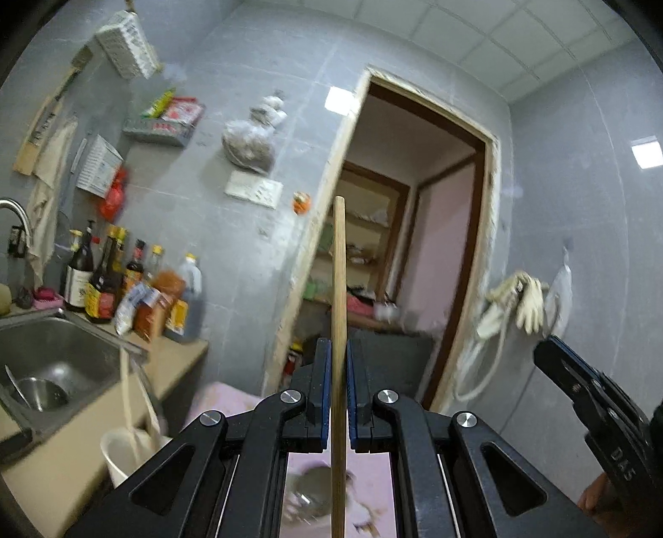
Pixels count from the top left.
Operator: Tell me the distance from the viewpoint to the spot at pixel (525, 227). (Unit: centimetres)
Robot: 89 cm
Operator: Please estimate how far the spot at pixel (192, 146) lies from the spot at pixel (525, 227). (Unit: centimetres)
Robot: 135 cm
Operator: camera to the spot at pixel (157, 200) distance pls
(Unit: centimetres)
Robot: 70 cm
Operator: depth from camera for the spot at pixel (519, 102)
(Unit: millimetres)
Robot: 954 mm
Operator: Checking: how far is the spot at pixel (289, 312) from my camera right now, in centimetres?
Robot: 80 cm
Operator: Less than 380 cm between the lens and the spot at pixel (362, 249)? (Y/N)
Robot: Y
